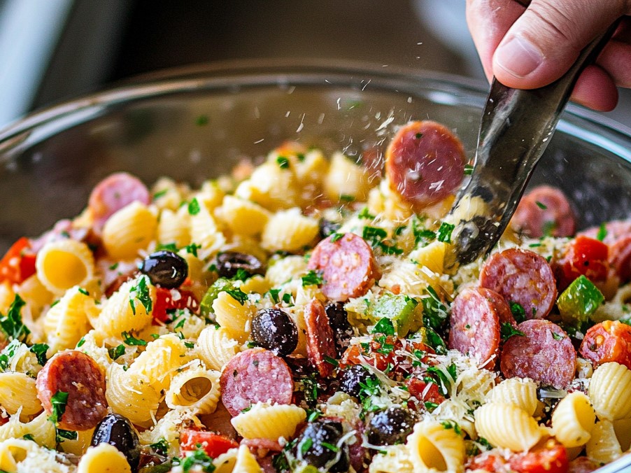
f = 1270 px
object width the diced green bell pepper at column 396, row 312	1.4 cm.
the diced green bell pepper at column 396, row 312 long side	1.9 cm.
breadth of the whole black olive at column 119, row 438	1.6 cm.
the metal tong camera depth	49.5 cm.
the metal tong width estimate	2.4 cm.
